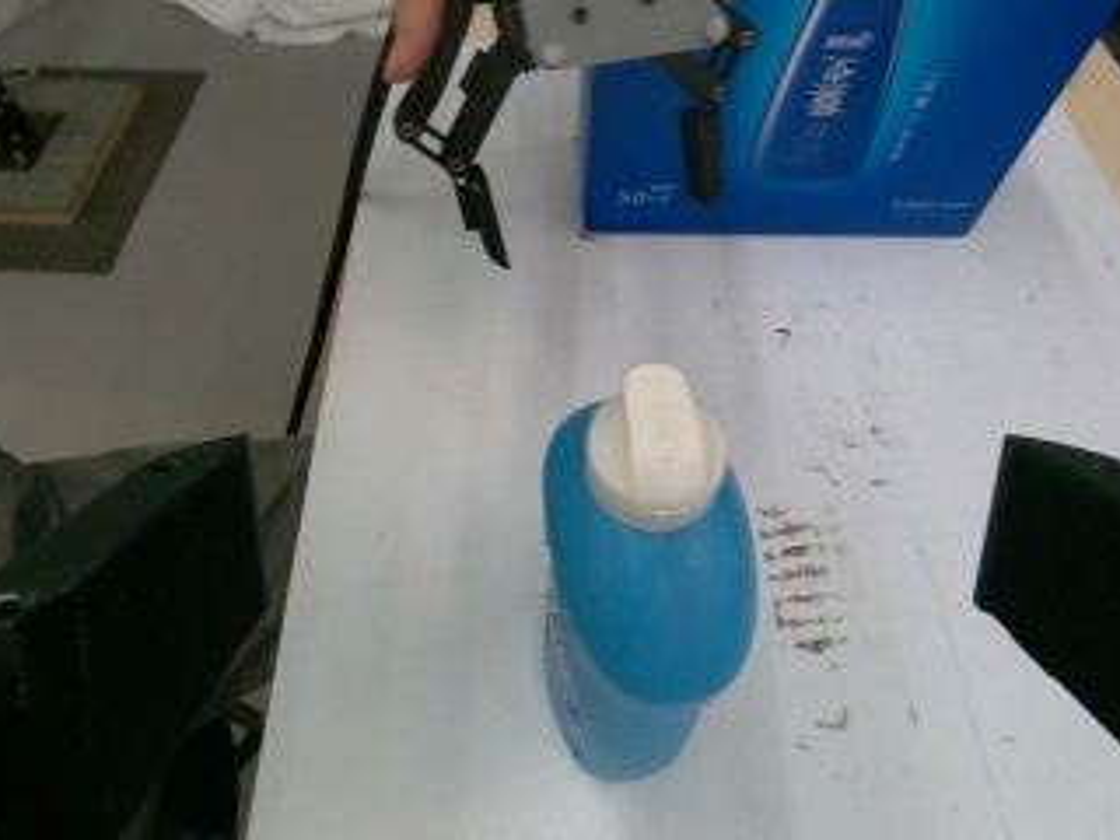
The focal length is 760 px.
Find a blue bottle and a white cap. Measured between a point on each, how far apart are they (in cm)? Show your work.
Blue bottle: pixel (649, 638), depth ≈ 18.3 cm
White cap: pixel (659, 446), depth ≈ 16.7 cm
Offset across the image ≈ 4.7 cm
Depth offset = 18.3 − 16.7 = 1.6 cm
Straight-line distance = √(offset across the image² + depth offset²) = √(4.7² + 1.6²) = 5.0 cm
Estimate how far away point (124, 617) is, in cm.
6.6
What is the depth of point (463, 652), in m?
0.338
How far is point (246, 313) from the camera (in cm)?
127.6
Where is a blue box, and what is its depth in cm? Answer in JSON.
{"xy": [890, 92], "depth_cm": 39.6}
